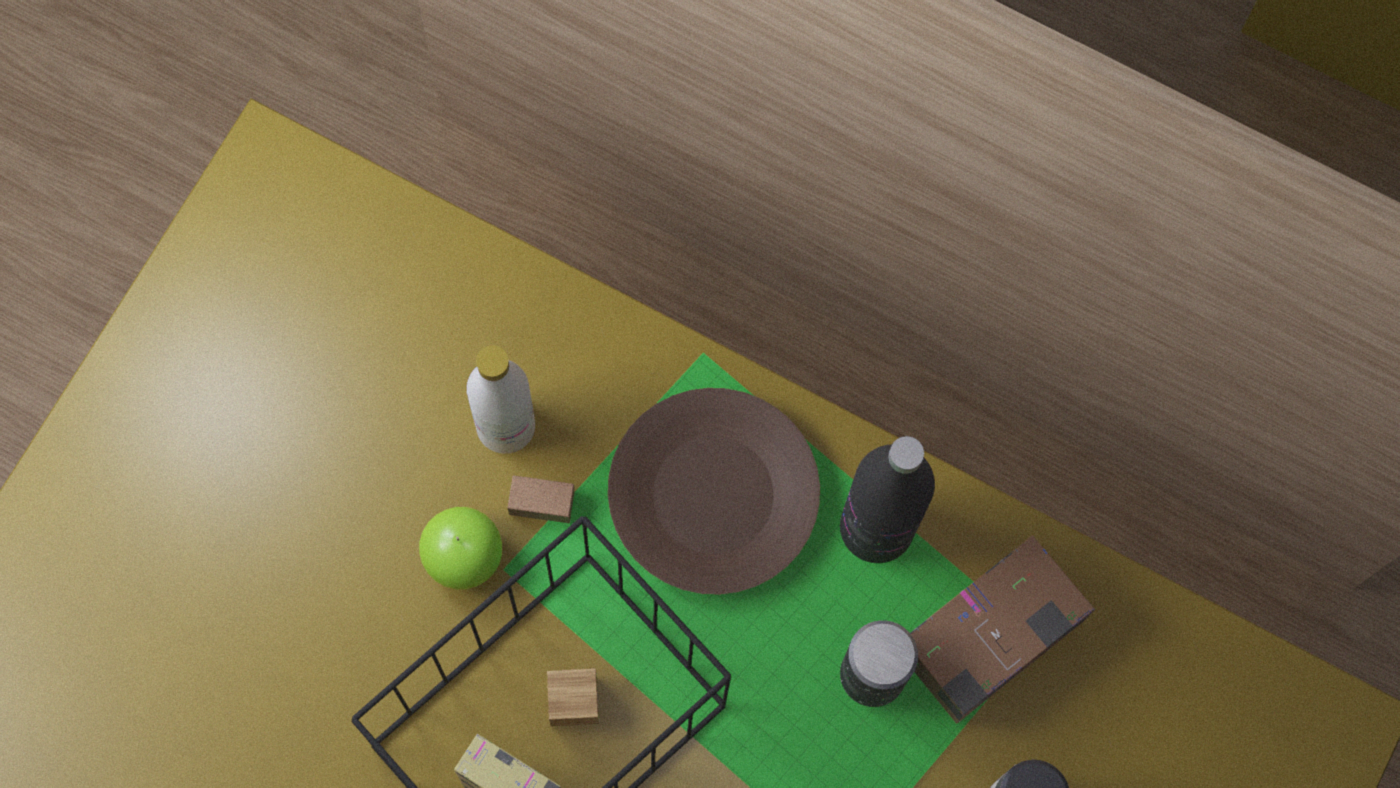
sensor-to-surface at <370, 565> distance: 8.2 feet
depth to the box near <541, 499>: 8.2 feet
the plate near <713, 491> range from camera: 8.3 feet
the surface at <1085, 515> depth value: 10.8 feet
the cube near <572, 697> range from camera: 8.0 feet
